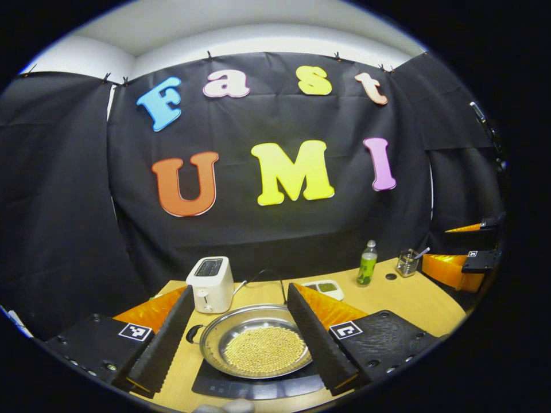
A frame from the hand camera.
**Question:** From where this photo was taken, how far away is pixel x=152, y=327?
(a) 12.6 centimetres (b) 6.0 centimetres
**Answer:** b

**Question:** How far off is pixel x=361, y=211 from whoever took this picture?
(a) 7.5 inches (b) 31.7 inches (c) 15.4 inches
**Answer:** b

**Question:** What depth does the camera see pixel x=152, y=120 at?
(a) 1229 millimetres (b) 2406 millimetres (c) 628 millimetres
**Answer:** c

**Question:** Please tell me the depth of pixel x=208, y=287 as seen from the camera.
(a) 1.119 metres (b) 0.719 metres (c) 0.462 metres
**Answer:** c

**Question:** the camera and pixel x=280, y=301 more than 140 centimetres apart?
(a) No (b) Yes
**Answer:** a

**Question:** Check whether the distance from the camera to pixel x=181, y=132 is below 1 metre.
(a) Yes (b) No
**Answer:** a

